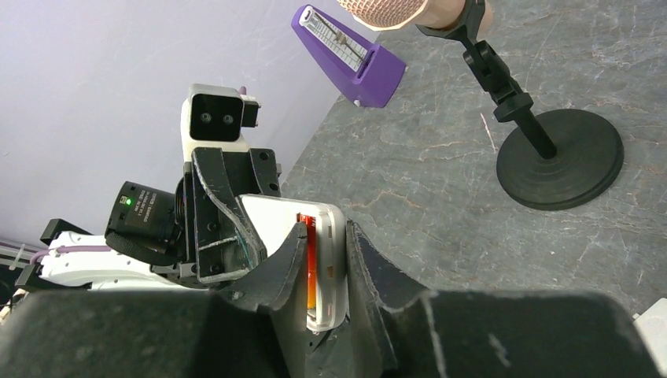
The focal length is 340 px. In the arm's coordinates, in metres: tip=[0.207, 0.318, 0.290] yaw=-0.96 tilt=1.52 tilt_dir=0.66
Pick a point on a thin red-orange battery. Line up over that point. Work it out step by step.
Thin red-orange battery: at (302, 218)
Spot straight below the gripper: (328, 229)
Error right in the image ≈ -0.007 m
Error up in the image ≈ 0.005 m
Image right, in the arm's axes = (cos(yaw), sin(yaw)) = (cos(-0.96), sin(-0.96)) = (0.574, -0.819)
Image up, in the arm's axes = (-sin(yaw), cos(yaw)) = (0.819, 0.574)
Move = error right * image right + error up * image up = -0.007 * (0.574, -0.819) + 0.005 * (0.819, 0.574) = (0.000, 0.009) m
Goal = tip + move = (0.207, 0.318) + (0.000, 0.009) = (0.207, 0.327) m
Distance to move = sqrt(0.000^2 + 0.009^2) = 0.009 m
Lined up before moving (within 0.02 m)? 0.009 < 0.02, so yes
